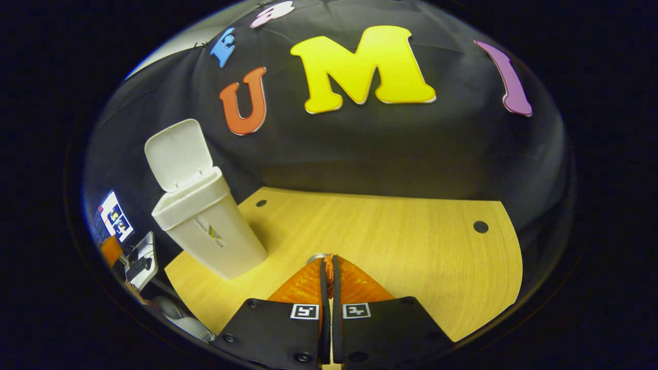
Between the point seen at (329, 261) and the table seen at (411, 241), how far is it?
I'd say 14.0 in.
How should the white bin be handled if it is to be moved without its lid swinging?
Close the lid first, then grip the body
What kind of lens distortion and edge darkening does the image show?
Fisheye curvature with black edges
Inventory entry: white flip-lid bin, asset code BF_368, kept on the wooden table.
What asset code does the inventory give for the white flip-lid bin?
BF_368
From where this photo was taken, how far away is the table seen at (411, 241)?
Its depth is about 15.3 in.
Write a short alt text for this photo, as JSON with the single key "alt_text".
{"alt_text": "Fisheye view from a gripper of a white bin with its lid open on a wooden table, with colourful letters on a black backdrop"}
